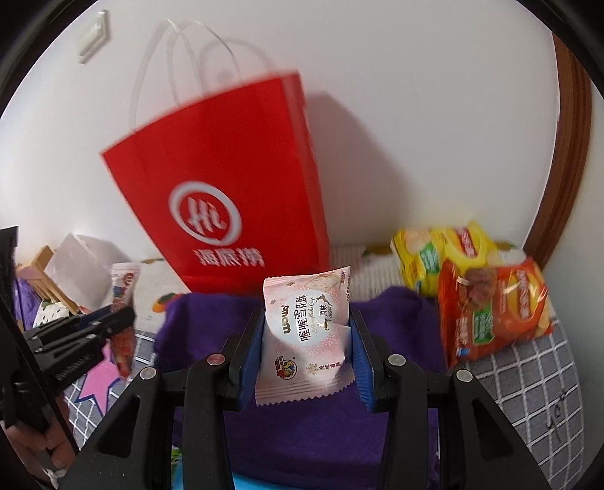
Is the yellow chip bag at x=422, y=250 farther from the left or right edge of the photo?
Left.

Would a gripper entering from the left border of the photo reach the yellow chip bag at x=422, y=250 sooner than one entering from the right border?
No.

